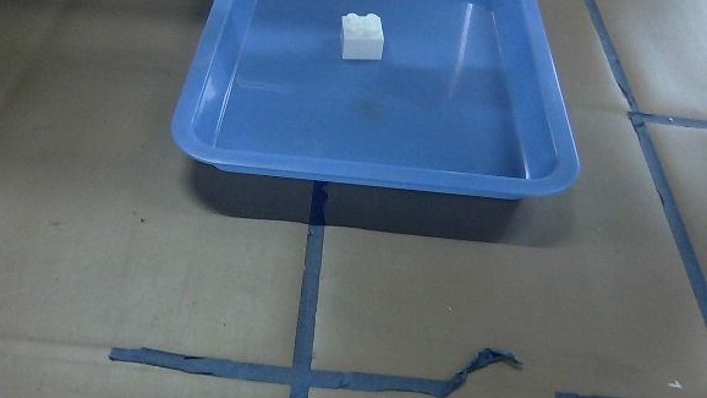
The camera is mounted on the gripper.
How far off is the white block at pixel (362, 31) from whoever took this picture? 45.4 cm.
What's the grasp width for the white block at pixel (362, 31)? 3.3 cm.
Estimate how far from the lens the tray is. 43.3 cm.
